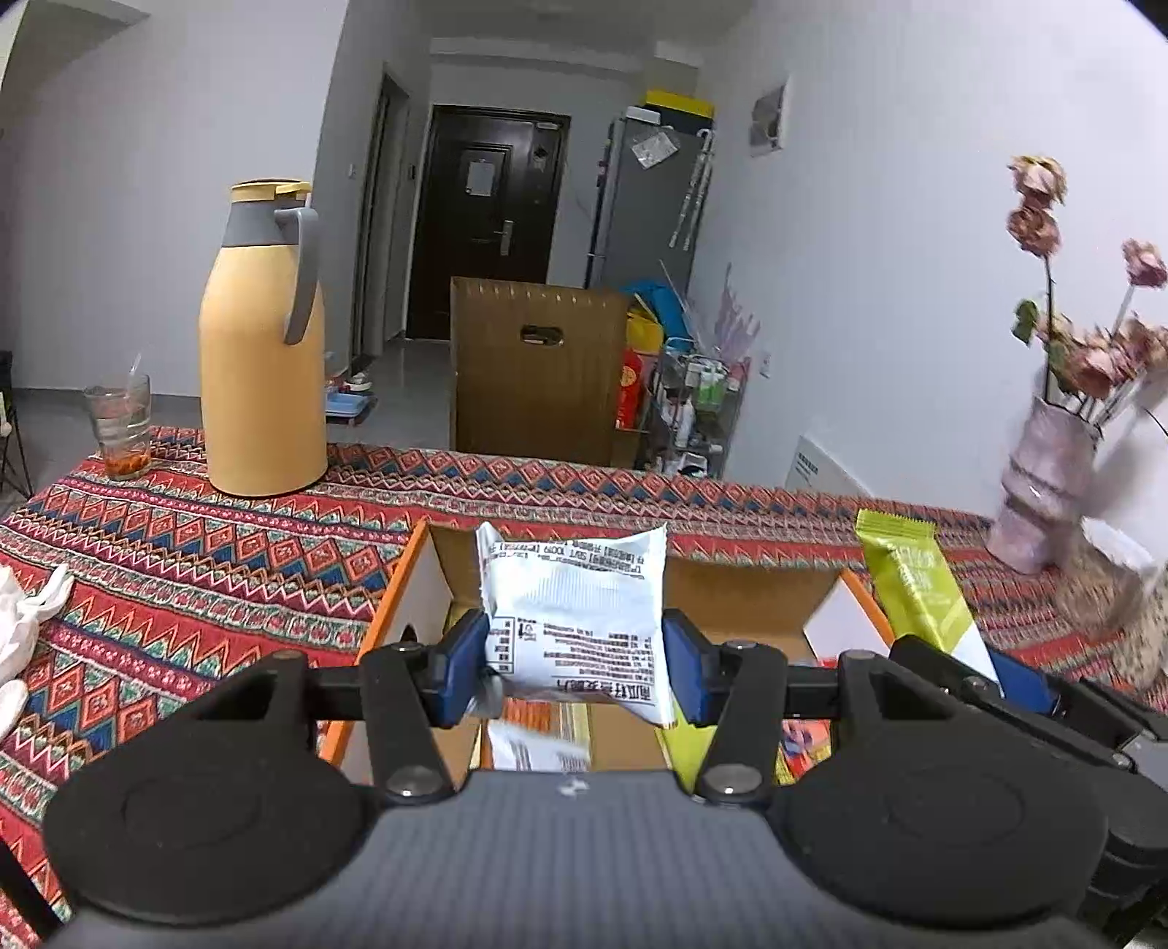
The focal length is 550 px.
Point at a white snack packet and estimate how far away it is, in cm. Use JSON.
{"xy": [574, 611], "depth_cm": 14.2}
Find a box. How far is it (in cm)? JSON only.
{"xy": [776, 607], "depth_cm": 40.6}
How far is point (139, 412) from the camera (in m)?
0.456
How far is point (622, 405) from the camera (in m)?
1.892
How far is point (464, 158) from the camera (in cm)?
400.3
